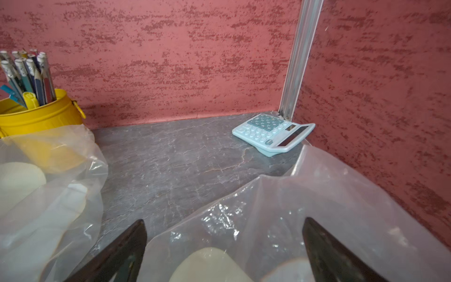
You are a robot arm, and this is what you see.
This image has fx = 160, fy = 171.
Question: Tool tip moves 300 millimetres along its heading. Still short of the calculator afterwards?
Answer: no

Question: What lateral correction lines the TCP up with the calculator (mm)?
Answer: right: 107 millimetres

